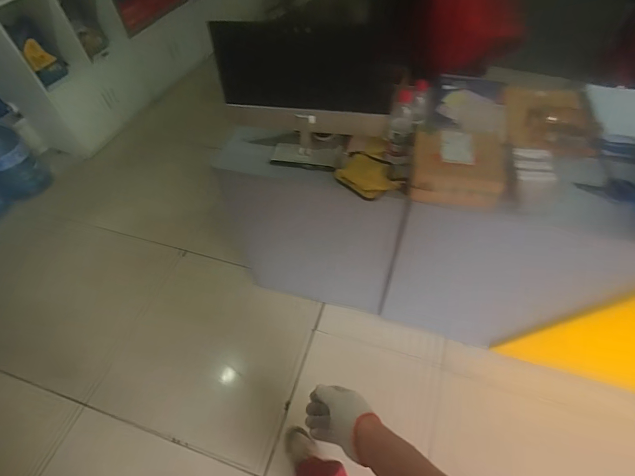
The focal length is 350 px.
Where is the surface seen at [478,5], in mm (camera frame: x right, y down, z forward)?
(710, -1024, 1559)

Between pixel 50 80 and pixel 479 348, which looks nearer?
pixel 479 348

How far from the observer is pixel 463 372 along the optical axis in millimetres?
1443

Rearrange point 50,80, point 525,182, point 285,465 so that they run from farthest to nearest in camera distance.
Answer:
1. point 50,80
2. point 285,465
3. point 525,182

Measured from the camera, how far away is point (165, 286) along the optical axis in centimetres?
193.0

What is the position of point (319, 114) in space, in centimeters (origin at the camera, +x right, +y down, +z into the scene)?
(0.7, -36.9, 105.8)

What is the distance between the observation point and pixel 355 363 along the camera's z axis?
160.2cm

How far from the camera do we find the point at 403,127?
0.996 m

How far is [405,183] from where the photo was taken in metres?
1.014

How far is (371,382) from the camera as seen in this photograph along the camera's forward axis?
60.85 inches

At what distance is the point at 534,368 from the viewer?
1.343 m

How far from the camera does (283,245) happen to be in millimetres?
1718

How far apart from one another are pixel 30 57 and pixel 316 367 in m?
2.262

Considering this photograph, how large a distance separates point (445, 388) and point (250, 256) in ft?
3.462

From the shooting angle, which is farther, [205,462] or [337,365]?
[337,365]

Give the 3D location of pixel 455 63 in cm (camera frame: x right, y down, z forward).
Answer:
(65.2, -82.9, 168.0)

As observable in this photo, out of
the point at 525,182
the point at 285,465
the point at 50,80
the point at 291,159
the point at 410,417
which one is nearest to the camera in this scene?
the point at 525,182

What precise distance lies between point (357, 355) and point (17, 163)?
2229 mm

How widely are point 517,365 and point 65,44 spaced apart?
2.910 m

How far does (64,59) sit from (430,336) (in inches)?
102.50

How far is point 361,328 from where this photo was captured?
5.484 ft

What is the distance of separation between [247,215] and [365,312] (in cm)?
73.4

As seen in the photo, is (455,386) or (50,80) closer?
(455,386)
